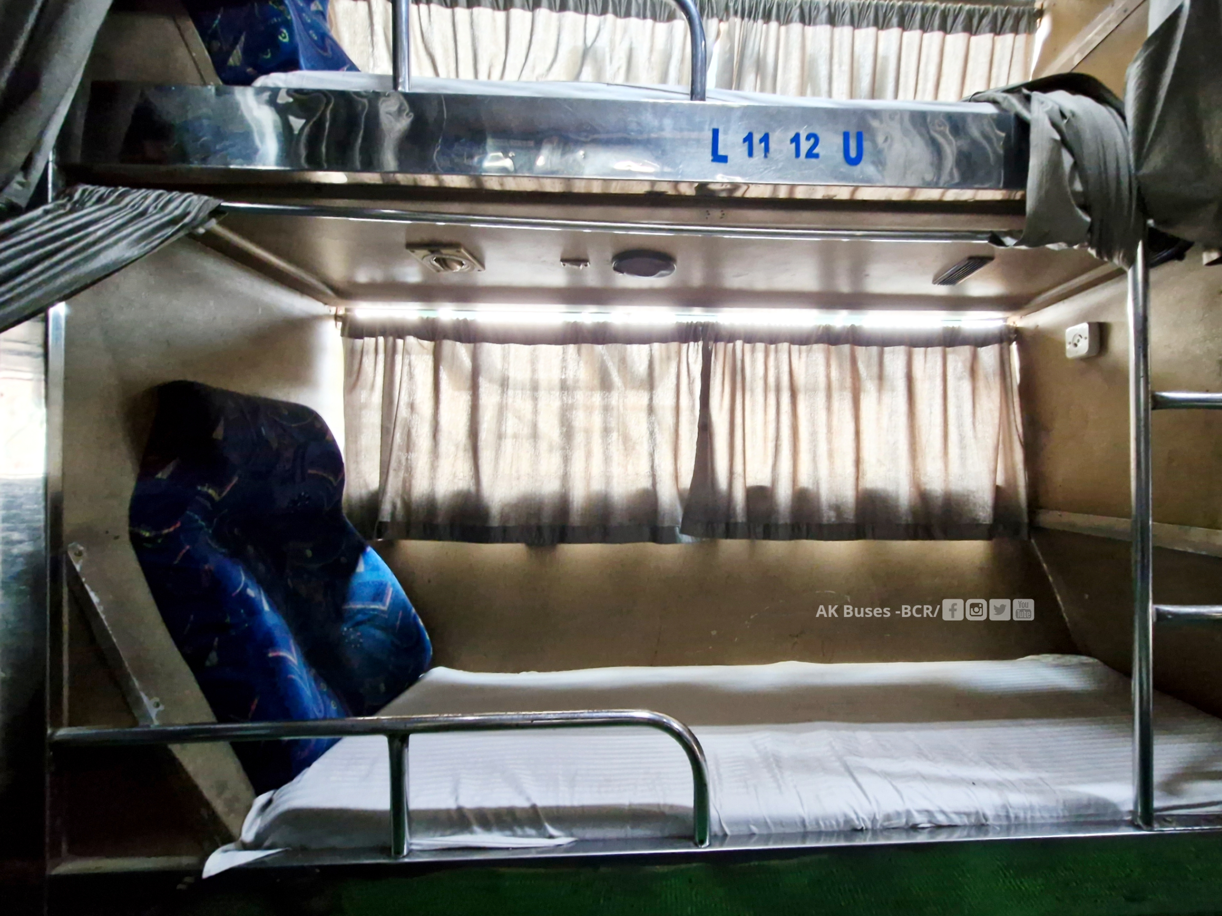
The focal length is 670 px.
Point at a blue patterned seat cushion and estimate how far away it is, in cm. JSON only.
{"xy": [267, 570], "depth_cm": 129.2}
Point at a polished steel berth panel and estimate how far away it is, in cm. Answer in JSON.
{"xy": [553, 138], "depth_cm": 96.7}
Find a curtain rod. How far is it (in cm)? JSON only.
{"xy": [599, 223], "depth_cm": 110.0}
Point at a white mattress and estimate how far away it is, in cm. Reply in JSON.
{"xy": [761, 753], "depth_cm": 121.5}
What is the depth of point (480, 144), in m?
0.96
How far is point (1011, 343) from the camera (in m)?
1.85
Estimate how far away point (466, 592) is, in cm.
179.6
